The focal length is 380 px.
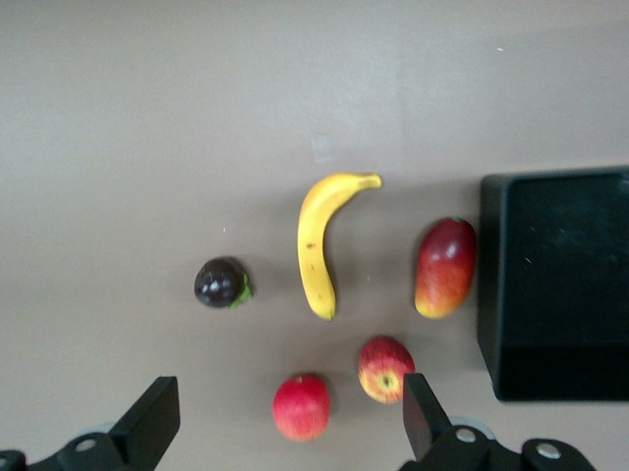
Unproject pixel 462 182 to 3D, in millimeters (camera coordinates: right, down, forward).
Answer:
(167, -67, 438)

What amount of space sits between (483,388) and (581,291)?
17.5cm

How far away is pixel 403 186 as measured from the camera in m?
0.447

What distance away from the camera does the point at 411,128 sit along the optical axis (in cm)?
42.8

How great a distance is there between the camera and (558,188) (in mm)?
428

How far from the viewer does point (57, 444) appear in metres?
0.617

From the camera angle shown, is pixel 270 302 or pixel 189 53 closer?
pixel 189 53

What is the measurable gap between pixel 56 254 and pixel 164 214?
176 millimetres

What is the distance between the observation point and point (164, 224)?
493 millimetres

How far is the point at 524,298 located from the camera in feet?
1.533

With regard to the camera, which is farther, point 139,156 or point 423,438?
point 139,156

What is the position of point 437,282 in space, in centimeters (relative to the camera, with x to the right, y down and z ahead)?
(13.1, 4.6, 41.6)

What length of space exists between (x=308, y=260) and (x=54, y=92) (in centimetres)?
37.2

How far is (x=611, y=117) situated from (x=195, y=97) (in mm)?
461

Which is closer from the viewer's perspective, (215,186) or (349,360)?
(215,186)

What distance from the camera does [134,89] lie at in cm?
45.0

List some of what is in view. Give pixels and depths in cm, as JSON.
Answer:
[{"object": "red-yellow mango", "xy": [446, 268], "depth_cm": 40.7}, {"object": "plain round red fruit", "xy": [301, 406], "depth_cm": 47.5}, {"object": "yellow banana", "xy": [312, 235], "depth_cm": 43.8}, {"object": "small dark fruit", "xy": [221, 283], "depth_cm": 45.2}]

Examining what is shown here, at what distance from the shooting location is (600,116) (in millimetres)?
404
